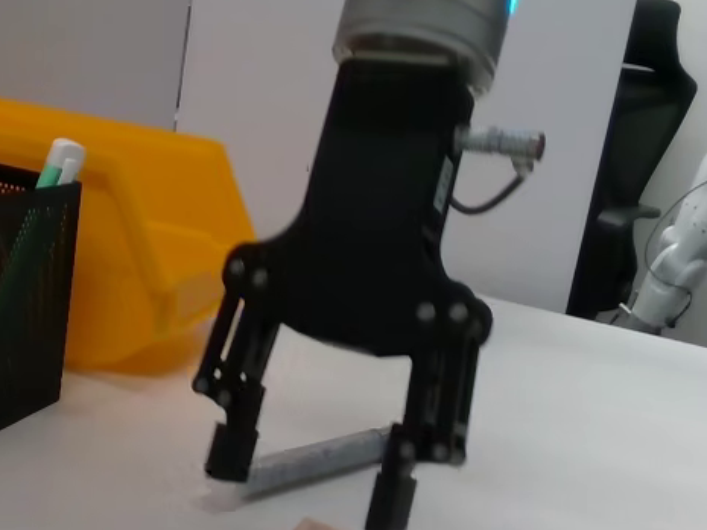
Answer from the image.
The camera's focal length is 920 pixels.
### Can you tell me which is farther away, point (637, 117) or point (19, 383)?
Point (637, 117).

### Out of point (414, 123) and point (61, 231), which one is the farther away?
Point (61, 231).

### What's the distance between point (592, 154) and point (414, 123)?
~60 cm.

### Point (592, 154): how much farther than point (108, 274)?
~38 cm.

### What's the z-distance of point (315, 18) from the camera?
~87 cm.

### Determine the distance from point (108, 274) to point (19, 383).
~8 cm.

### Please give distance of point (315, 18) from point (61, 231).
~51 cm.

